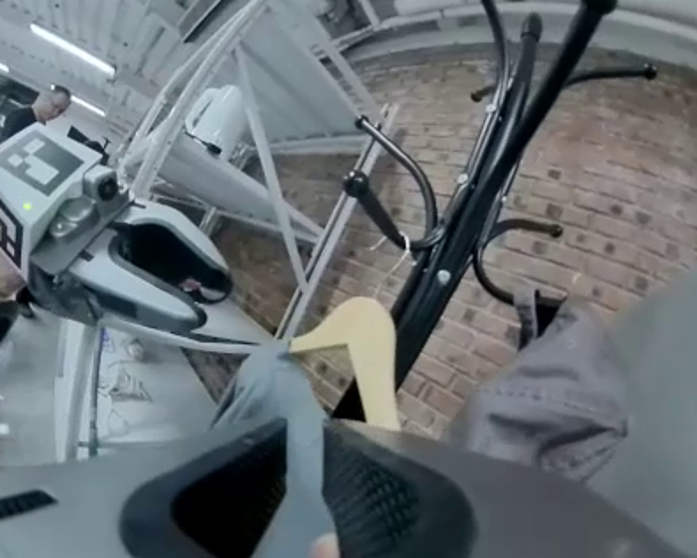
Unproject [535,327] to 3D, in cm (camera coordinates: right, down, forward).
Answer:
(15.9, 4.0, 20.5)

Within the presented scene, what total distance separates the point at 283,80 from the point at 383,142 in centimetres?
71.9

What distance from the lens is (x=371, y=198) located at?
0.215m

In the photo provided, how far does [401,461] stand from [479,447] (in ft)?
0.438

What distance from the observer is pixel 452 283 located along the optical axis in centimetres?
26.3

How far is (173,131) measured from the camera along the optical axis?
430 millimetres

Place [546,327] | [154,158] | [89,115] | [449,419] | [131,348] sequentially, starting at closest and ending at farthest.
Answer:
1. [546,327]
2. [154,158]
3. [449,419]
4. [131,348]
5. [89,115]

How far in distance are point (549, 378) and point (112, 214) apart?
13.34 inches

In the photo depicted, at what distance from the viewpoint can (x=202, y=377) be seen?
1.218m

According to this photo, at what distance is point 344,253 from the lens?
972 millimetres

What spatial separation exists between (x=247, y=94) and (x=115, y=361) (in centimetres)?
109.9

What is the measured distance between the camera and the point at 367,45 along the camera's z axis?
1.286 metres

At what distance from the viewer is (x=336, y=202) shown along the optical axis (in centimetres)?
107.2

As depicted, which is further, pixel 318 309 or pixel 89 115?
pixel 89 115

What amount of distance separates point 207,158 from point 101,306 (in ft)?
1.691

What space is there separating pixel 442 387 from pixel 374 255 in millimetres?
463

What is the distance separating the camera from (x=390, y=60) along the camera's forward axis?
3.810ft

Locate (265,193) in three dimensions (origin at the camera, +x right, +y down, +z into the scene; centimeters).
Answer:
(-22.6, -24.0, 69.5)

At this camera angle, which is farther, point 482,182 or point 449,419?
point 449,419

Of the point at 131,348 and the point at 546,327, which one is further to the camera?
the point at 131,348

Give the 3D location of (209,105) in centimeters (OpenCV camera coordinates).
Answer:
(-42.8, -56.4, 69.2)

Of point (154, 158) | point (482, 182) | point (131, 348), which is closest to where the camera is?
point (482, 182)

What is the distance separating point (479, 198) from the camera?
23.7 cm
